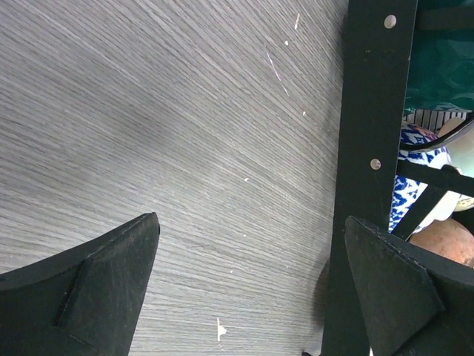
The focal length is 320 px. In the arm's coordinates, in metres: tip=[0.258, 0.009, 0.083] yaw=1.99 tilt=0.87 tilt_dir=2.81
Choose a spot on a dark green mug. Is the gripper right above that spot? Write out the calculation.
Dark green mug: pixel (469, 62)
Spot straight below the gripper: (179, 183)
Error right in the picture ≈ 0.151 m
Error up in the picture ≈ 0.074 m
Picture right, in the arm's axes = (cos(yaw), sin(yaw)) = (cos(1.99), sin(1.99)) = (-0.407, 0.913)
Picture up, in the arm's axes = (-sin(yaw), cos(yaw)) = (-0.913, -0.407)
Move = error right * picture right + error up * picture up = 0.151 * (-0.407, 0.913) + 0.074 * (-0.913, -0.407) = (-0.129, 0.108) m
New position = tip + move = (0.258, 0.009) + (-0.129, 0.108) = (0.129, 0.117) m
Distance to move = sqrt((-0.129)^2 + 0.108^2) = 0.168 m
Lined up (within 0.02 m)? 0.168 >= 0.02, so no
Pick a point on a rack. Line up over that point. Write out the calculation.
Rack: pixel (377, 44)
Spot straight below the gripper: (179, 183)
Error right in the picture ≈ 0.123 m
Error up in the picture ≈ 0.086 m
Picture right, in the arm's axes = (cos(yaw), sin(yaw)) = (cos(1.99), sin(1.99)) = (-0.407, 0.913)
Picture up, in the arm's axes = (-sin(yaw), cos(yaw)) = (-0.913, -0.407)
Move = error right * picture right + error up * picture up = 0.123 * (-0.407, 0.913) + 0.086 * (-0.913, -0.407) = (-0.129, 0.077) m
New position = tip + move = (0.258, 0.009) + (-0.129, 0.077) = (0.129, 0.086) m
Distance to move = sqrt((-0.129)^2 + 0.077^2) = 0.150 m
Lined up already (within 0.02 m)? 0.150 >= 0.02, so no
